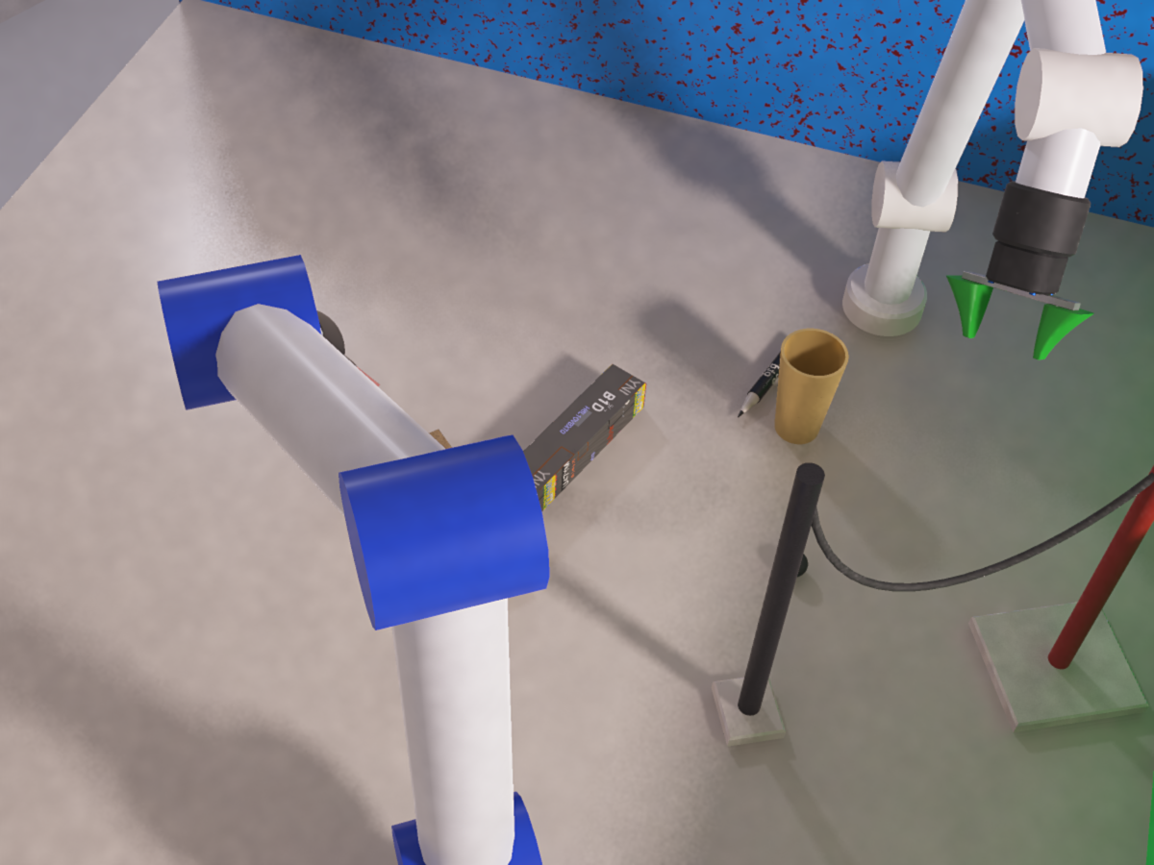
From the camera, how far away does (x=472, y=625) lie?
815mm

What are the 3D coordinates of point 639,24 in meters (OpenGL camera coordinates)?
(0.076, 0.490, -1.771)

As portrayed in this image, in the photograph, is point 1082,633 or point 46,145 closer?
point 1082,633

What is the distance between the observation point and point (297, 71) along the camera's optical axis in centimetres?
187.6

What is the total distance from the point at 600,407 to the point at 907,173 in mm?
381

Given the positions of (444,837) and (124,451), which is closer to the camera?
(444,837)

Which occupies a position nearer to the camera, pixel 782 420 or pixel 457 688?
pixel 457 688

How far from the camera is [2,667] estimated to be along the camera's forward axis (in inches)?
51.93

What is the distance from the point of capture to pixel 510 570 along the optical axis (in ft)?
2.541

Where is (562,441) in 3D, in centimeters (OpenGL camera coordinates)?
(-1.5, -0.9, -145.9)

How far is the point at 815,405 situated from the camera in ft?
4.799

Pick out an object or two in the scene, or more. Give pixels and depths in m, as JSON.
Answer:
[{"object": "cup", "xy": [805, 390], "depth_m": 1.444}]

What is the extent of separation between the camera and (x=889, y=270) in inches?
61.74

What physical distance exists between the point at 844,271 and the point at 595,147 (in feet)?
1.144

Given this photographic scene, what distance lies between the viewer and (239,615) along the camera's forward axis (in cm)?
136.3

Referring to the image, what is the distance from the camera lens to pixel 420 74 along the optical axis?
6.175 ft

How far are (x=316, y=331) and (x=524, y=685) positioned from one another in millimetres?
495

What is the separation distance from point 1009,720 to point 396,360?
713mm
